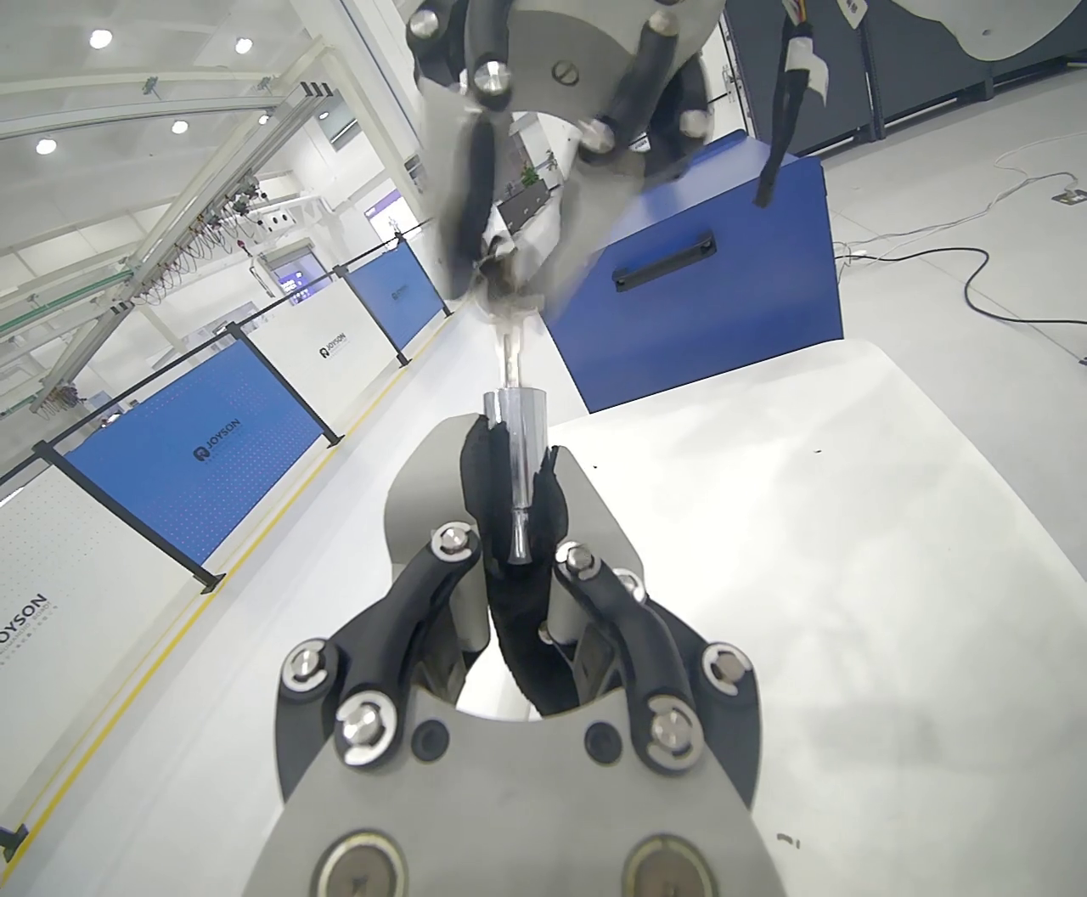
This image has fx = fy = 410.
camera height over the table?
~33.1 cm
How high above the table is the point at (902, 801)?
~0.0 cm
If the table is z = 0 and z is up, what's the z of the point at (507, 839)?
~27.2 cm
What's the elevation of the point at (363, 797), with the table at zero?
~28.2 cm
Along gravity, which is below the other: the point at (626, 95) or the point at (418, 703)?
the point at (418, 703)
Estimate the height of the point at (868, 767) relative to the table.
~0.0 cm
